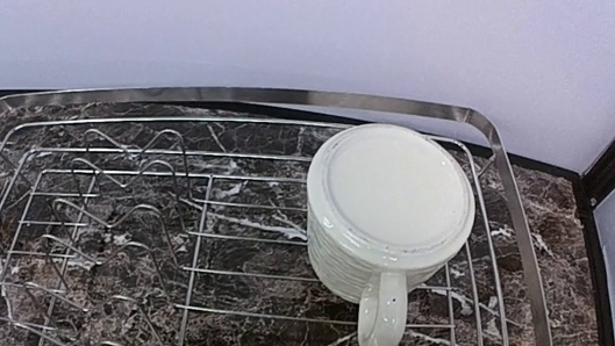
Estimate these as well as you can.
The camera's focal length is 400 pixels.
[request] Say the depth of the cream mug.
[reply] 214 mm.
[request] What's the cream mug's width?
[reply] 85 mm.
